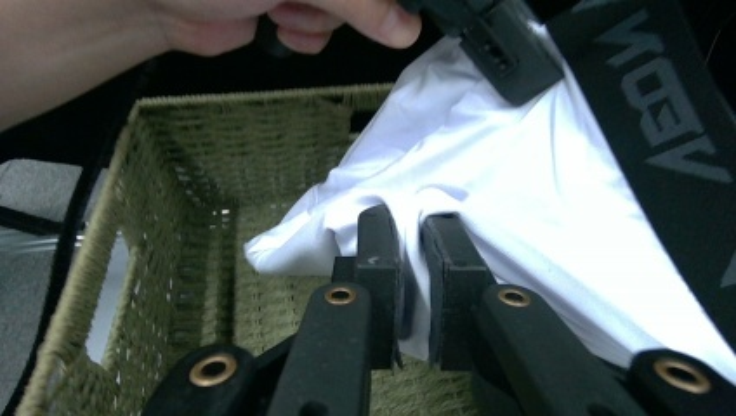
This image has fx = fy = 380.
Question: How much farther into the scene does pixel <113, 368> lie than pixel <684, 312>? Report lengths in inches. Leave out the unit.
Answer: 3.8

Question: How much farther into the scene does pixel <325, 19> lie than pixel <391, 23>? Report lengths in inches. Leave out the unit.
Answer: 1.0

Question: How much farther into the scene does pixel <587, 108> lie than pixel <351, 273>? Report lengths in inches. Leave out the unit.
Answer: 2.2

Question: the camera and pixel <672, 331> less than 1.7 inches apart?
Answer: no

